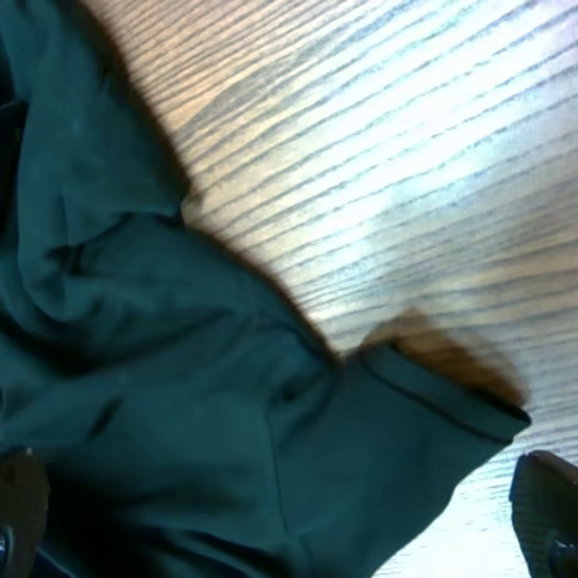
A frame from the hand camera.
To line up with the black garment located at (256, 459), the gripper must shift left.
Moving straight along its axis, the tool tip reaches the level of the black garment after 0.147 m.
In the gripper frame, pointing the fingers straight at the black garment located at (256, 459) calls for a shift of 0.013 m to the left and 0.132 m down.
